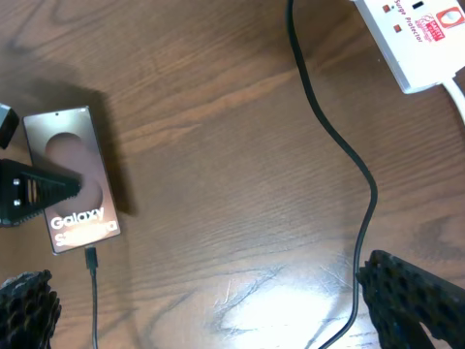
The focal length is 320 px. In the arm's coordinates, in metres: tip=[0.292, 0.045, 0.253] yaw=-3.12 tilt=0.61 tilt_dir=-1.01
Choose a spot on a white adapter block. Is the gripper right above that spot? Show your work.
White adapter block: at (424, 34)
Going straight down, the gripper lands at: (277, 226)
Gap right in the picture: about 0.135 m
Gap up in the picture: about 0.176 m
Picture right, in the arm's axes = (cos(yaw), sin(yaw)) = (cos(-3.12), sin(-3.12)) = (-1.000, -0.022)
Picture up, in the arm's axes = (-sin(yaw), cos(yaw)) = (0.022, -1.000)
Move = gap right * picture right + gap up * picture up = 0.135 * (-1.000, -0.022) + 0.176 * (0.022, -1.000) = (-0.131, -0.179) m
Target = tip + move = (0.292, 0.045) + (-0.131, -0.179) = (0.161, -0.134) m
Distance to move = sqrt((-0.131)^2 + (-0.179)^2) = 0.222 m
Lined up (within 0.02 m)? 0.222 >= 0.02, so no
